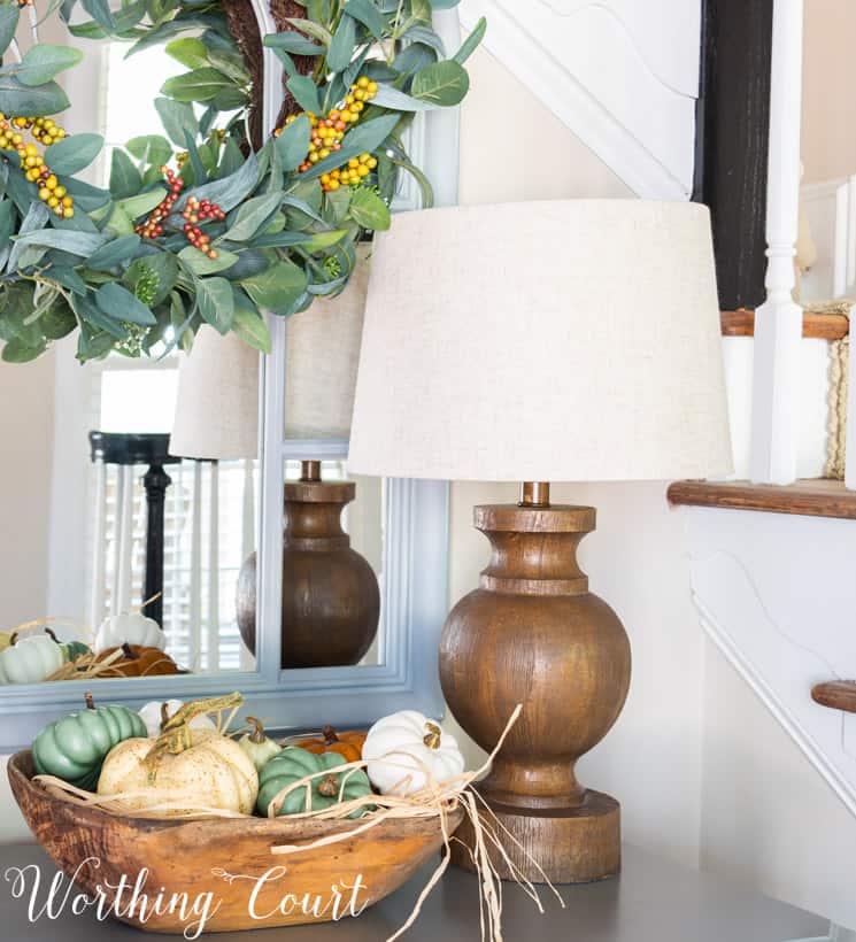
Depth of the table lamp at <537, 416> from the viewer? roughly 1.97 m
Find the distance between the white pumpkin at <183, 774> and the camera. roughly 1.86 m
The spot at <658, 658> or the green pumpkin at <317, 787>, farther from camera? the spot at <658, 658>
